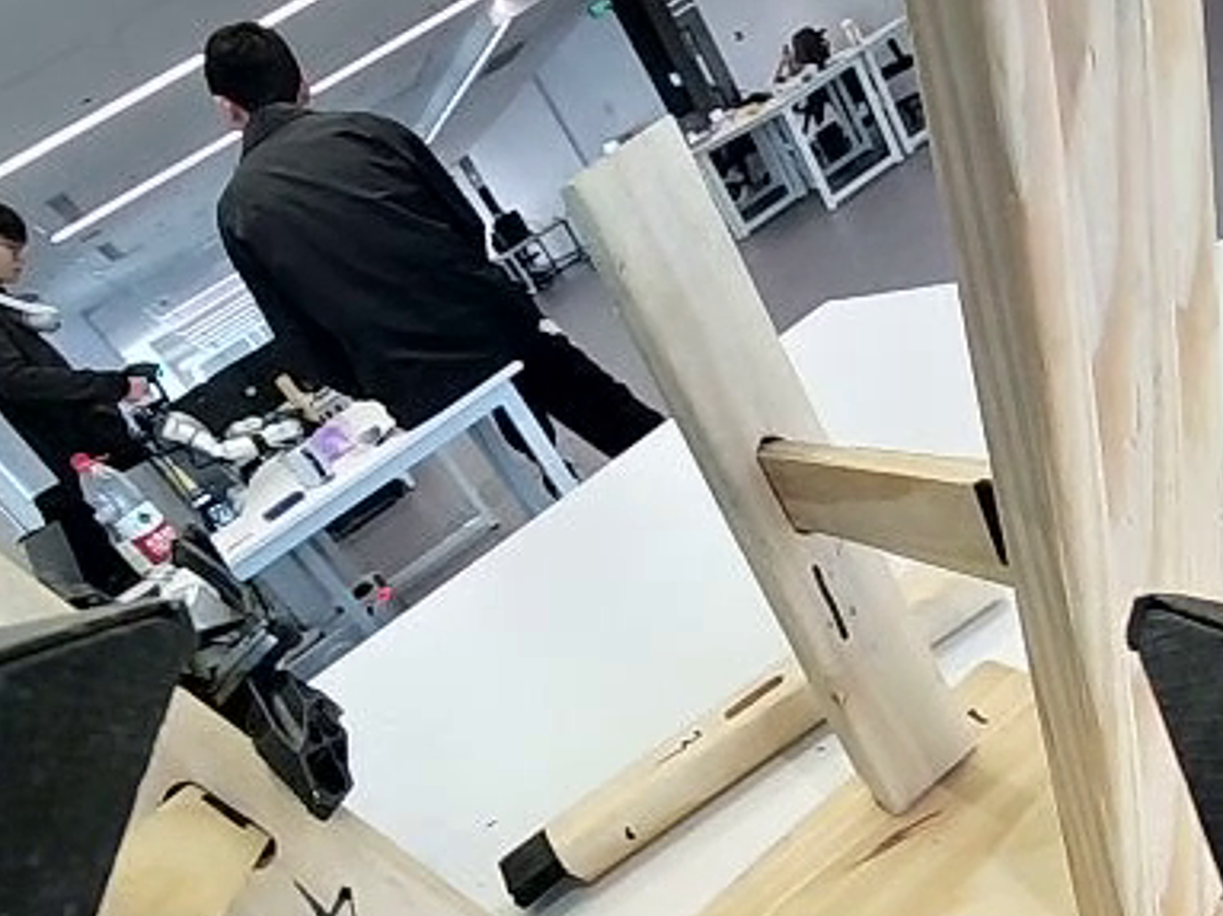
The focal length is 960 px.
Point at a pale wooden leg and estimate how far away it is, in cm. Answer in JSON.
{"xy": [1058, 11], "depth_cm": 12.6}
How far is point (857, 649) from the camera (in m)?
0.30
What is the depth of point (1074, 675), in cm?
18.6
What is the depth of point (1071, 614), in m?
0.17
